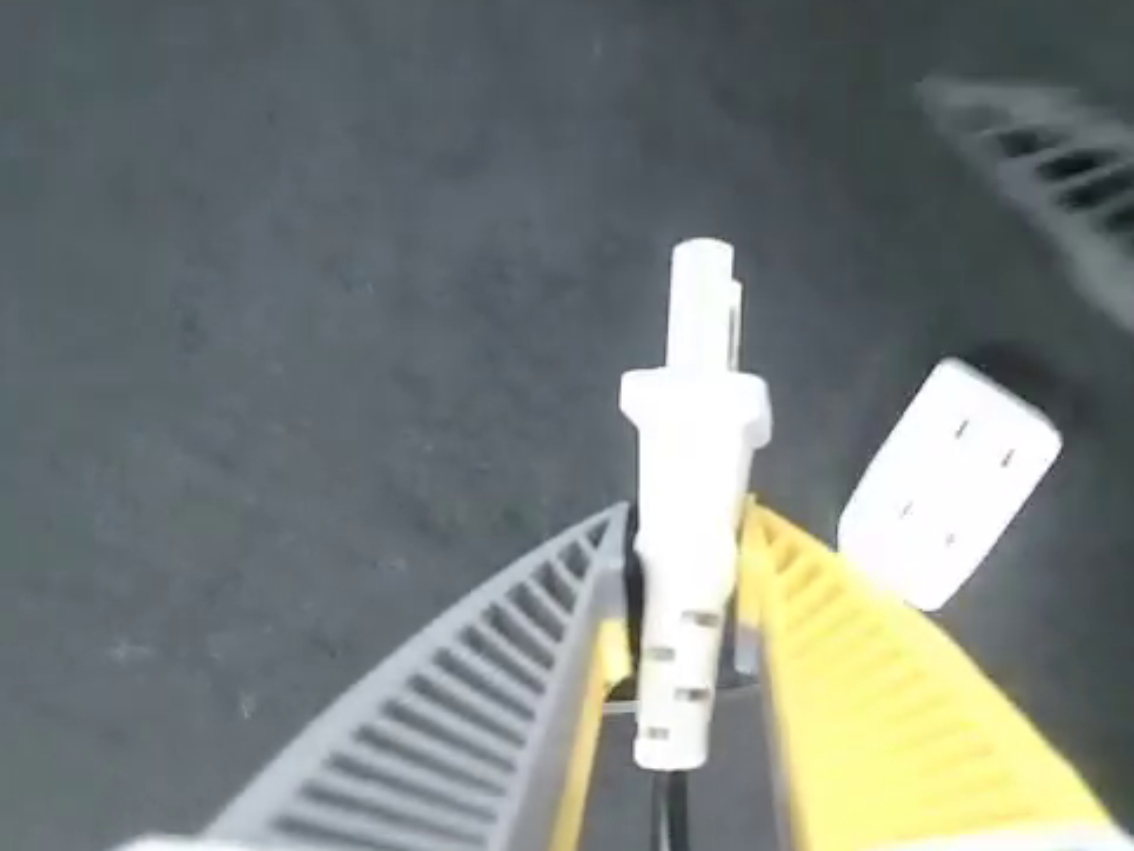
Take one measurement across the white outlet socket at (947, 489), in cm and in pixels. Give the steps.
True size ≈ 3.3 cm
Edges: (883, 447), (1004, 527)
Size in pixels = √((1004 - 883)² + (527 - 447)²) = 145 px
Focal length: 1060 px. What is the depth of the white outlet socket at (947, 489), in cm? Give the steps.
Distance = focal length × true size / size in pixels = 1060 × 3.3 / 145 = 24.1 cm
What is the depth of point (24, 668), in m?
0.315
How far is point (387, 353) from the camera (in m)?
0.276
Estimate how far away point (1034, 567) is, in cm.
26.0
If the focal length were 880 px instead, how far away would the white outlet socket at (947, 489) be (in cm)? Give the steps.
Distance = focal length × true size / size in pixels = 880 × 3.3 / 145 = 20.0 cm
